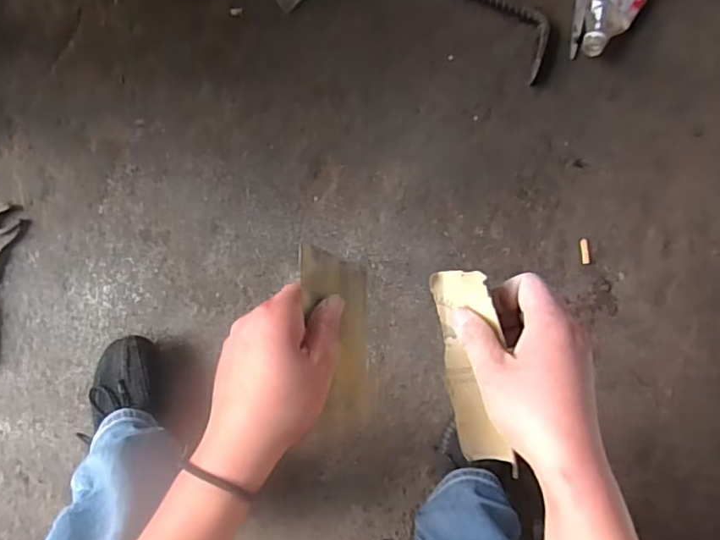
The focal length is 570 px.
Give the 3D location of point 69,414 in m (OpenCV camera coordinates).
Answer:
(-0.397, 0.197, 0.738)

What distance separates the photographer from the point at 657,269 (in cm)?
86.4

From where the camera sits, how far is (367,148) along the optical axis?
0.807m

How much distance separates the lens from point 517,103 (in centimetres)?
83.6

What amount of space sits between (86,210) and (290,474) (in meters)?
0.463

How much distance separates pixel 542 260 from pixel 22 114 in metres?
0.742

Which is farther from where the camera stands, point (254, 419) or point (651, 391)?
point (651, 391)

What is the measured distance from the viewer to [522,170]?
2.748 feet

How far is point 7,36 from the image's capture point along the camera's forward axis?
726mm

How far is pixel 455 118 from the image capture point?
0.830 metres

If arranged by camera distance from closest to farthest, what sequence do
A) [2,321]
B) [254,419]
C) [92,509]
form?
[254,419] → [92,509] → [2,321]

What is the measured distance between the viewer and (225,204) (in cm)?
77.4

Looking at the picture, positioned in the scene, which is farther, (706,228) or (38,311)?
(706,228)

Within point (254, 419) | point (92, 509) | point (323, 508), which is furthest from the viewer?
point (323, 508)

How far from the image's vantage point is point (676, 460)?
0.876 metres

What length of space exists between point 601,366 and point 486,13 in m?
0.534

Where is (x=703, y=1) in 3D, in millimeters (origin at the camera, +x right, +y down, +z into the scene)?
(479, -374, 854)

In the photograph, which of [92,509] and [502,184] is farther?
[502,184]

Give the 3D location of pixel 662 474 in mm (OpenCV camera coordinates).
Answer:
(456, 311, 870)

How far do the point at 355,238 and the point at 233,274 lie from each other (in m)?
0.178

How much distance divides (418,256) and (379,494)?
35.3cm

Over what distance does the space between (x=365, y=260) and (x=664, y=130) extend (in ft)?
1.545

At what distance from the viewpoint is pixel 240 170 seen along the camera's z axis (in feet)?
2.544
